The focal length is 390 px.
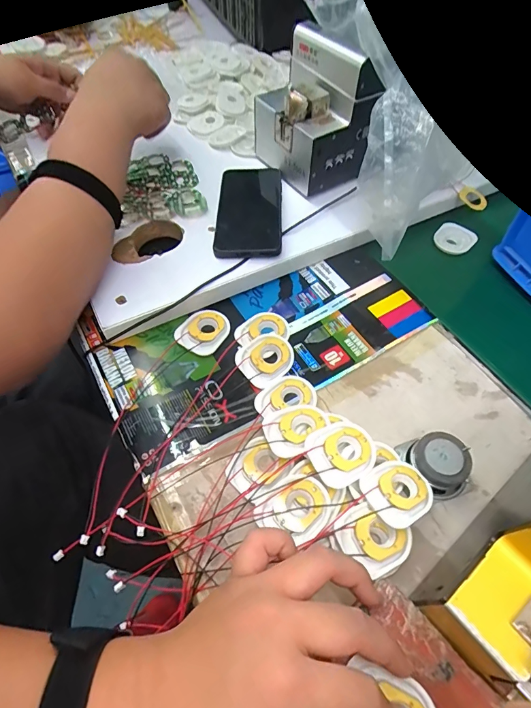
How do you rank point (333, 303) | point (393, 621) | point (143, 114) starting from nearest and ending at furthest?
1. point (393, 621)
2. point (333, 303)
3. point (143, 114)

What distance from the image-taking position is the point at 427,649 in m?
0.245

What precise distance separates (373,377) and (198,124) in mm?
482

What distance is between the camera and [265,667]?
187 mm

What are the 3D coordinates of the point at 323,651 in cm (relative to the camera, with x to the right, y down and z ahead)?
(3.0, 15.3, 20.2)

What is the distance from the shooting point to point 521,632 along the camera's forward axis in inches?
8.52

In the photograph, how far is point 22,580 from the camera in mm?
372

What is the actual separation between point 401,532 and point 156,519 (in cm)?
19.7

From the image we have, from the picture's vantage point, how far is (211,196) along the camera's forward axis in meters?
0.498

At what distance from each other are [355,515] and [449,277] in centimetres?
38.0

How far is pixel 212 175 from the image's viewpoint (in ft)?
1.728

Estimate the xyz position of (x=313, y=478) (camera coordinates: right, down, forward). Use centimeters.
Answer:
(3.9, 10.1, 31.9)

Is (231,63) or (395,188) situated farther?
(231,63)

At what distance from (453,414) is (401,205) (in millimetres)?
218

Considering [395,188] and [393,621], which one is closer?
[393,621]

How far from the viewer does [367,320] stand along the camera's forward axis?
0.437 m

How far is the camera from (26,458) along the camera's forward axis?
0.418 metres

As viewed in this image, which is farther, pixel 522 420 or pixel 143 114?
pixel 143 114

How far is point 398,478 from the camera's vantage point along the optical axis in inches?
12.81

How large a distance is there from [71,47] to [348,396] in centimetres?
96.0

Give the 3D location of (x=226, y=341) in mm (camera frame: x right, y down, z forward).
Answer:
(-42, -13, 419)

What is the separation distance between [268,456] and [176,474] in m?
0.082

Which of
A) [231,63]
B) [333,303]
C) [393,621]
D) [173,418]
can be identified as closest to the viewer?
[393,621]
